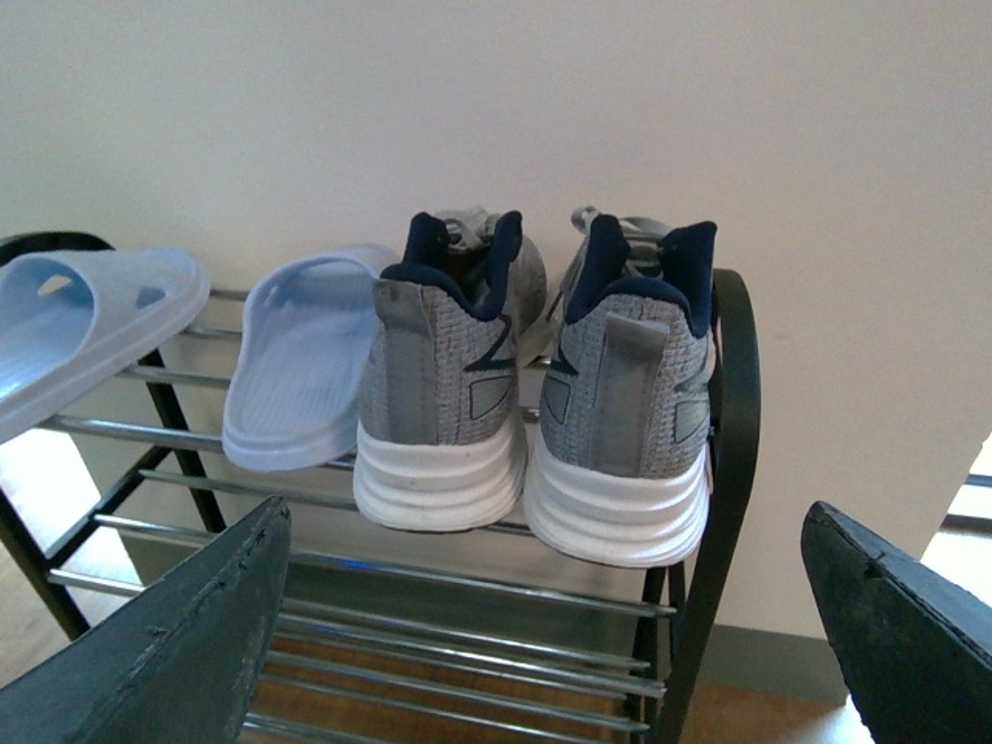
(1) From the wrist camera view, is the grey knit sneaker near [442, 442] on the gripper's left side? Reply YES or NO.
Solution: YES
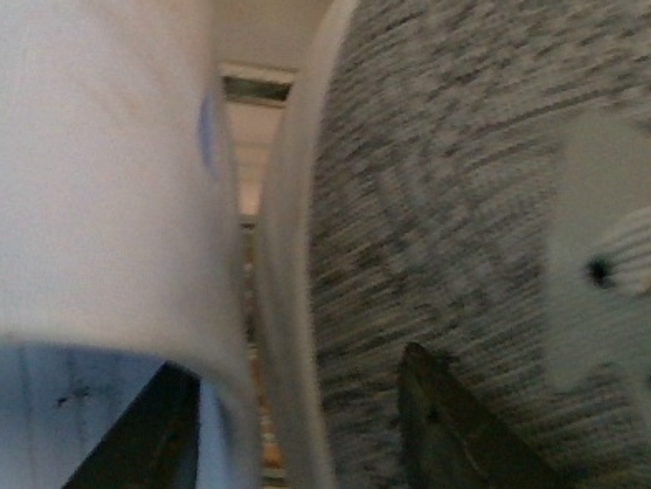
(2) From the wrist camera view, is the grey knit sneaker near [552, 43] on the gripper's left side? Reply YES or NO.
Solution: NO
